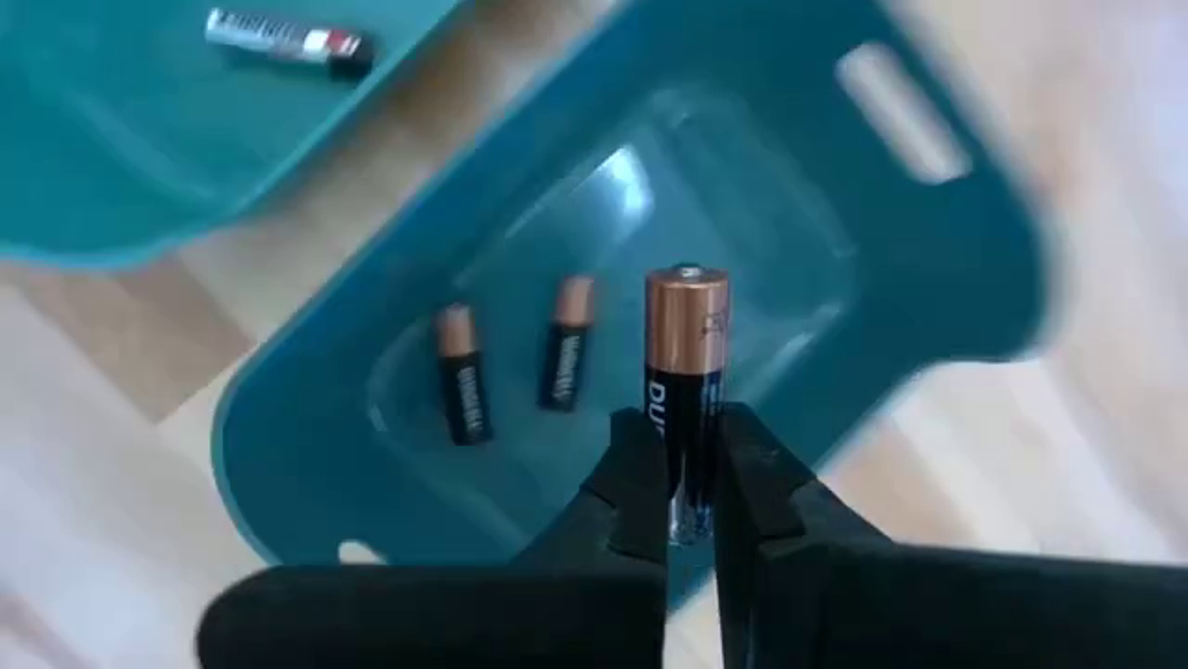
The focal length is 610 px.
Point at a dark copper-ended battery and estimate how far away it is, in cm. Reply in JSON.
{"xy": [570, 316], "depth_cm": 20.9}
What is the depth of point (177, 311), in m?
0.205
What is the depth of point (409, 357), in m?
0.213
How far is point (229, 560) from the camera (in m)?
0.218
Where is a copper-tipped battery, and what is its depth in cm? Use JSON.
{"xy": [687, 322], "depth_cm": 9.5}
